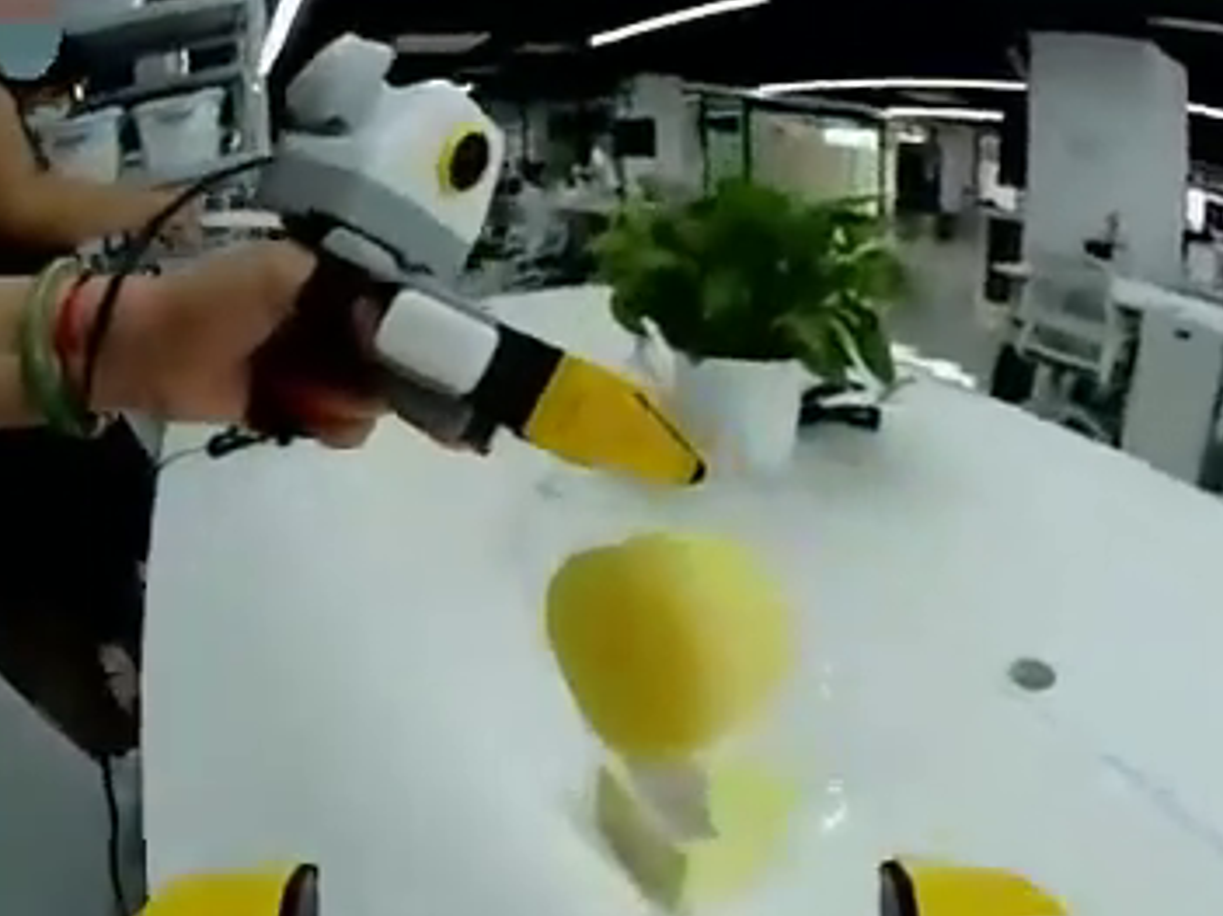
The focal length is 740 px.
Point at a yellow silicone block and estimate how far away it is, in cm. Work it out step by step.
Location: (667, 621)
Edges: (569, 687), (775, 585)
Apparent size = sqrt((775 - 569)**2 + (687 - 585)**2) = 230 px
Actual size ~ 7.5 cm
Depth = focal length * actual size / apparent size = 740 * 7.5 / 230 = 24.1 cm
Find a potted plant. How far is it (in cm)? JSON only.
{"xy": [768, 283], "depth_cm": 69.0}
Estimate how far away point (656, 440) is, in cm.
20.6
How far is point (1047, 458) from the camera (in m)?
0.842
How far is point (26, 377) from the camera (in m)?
0.212
